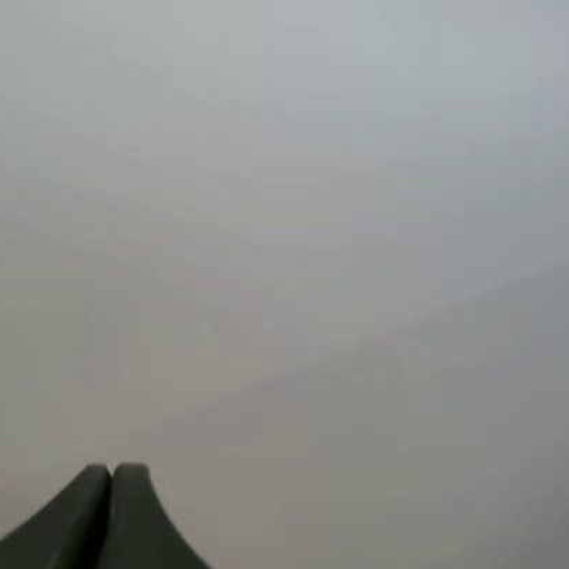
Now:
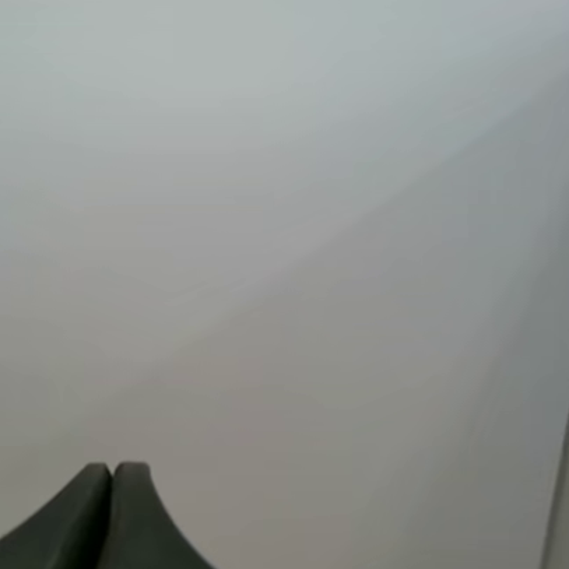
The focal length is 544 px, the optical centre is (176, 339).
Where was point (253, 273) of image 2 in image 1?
[360, 325]
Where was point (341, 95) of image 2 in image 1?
[519, 139]
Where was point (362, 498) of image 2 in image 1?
[416, 567]
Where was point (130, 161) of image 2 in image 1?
[251, 181]
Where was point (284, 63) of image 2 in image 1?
[459, 90]
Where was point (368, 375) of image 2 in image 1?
[458, 452]
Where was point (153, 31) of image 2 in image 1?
[309, 27]
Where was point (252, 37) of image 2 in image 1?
[428, 50]
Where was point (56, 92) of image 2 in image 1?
[183, 89]
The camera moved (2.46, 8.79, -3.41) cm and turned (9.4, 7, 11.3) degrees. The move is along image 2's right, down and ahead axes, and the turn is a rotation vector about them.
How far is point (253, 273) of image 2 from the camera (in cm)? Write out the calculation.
Same point in image 1: (360, 325)
Lens distortion: small
Without the rotation = (360, 325) rotated by (-9.4, -7, -11.3) degrees = (292, 385)
Parallax in y = 385 - 273 = 112 px
Pixels from centre = 385 - 339 = 46 px
Depth = (focal length * move down - pixels from centre * move ahead) / parallax = (544 * 8.79 - 46 * (-3.41)) / 112 = (4781.76 - (-156.86)) / 112 = 4938.62 / 112 = 44.1 cm
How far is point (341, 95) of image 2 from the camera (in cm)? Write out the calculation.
Same point in image 1: (519, 139)
Lens distortion: small
Without the rotation = (519, 139) rotated by (-9.4, -7, -11.3) degrees = (387, 194)
Parallax in y = 194 - 95 = 99 px
Pixels from centre = 194 - 339 = -145 px
Depth = (focal length * move down - pixels from centre * move ahead) / parallax = (544 * 8.79 - (-145) * (-3.41)) / 99 = (4781.76 - 494.45) / 99 = 4287.31 / 99 = 43.3 cm
